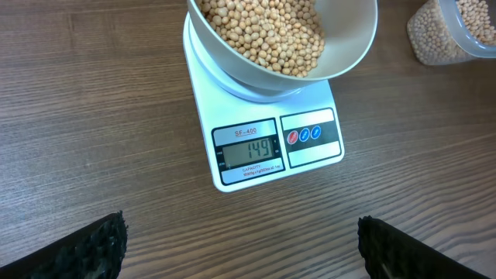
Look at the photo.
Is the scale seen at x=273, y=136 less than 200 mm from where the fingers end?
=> Yes.
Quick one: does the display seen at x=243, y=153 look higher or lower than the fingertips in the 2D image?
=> Higher.
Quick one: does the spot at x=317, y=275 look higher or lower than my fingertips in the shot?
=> Lower.
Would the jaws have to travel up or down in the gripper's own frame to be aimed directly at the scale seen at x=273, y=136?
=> down
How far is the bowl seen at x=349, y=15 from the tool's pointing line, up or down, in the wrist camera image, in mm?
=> 74 up
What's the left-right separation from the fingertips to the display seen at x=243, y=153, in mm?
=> 5 to the left
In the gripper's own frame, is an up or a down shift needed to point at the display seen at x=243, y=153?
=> down
